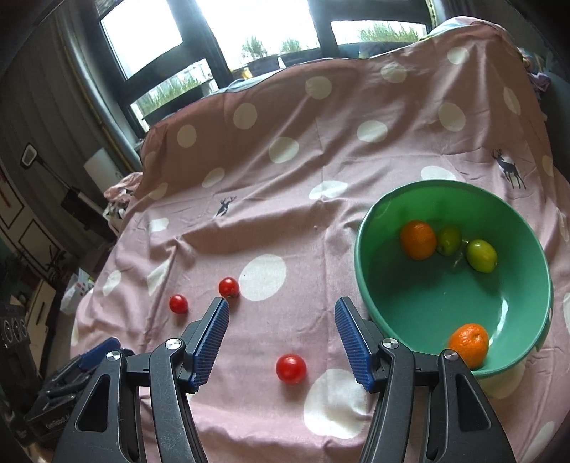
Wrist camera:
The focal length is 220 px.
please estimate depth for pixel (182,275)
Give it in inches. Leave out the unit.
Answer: 13
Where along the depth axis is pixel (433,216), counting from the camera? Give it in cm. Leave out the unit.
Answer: 22
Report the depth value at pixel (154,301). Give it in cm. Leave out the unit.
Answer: 28
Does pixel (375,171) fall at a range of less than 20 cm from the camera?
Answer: No.
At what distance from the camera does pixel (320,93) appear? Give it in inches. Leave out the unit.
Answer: 17
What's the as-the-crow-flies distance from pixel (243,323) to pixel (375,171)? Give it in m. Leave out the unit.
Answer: 0.32
